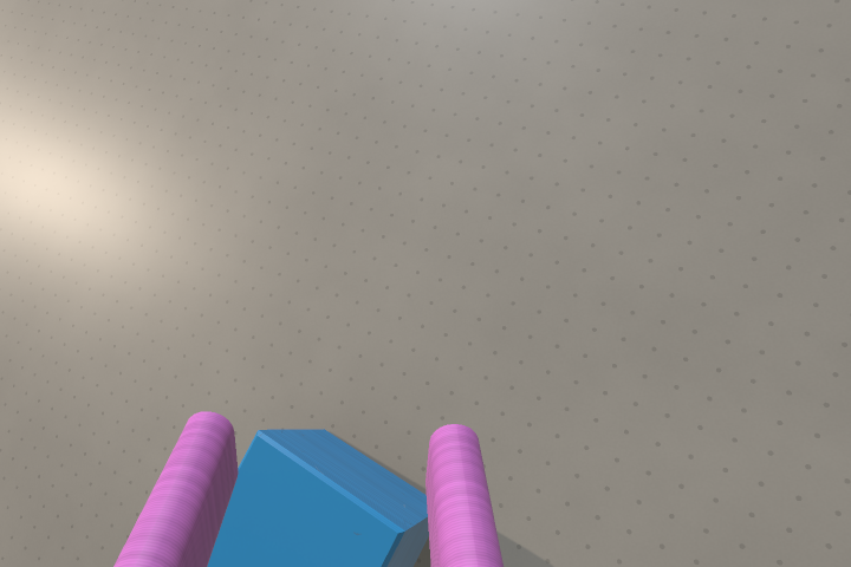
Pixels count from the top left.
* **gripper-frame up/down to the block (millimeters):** down: 39
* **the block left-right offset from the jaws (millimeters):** left: 7
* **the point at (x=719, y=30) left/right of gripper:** right
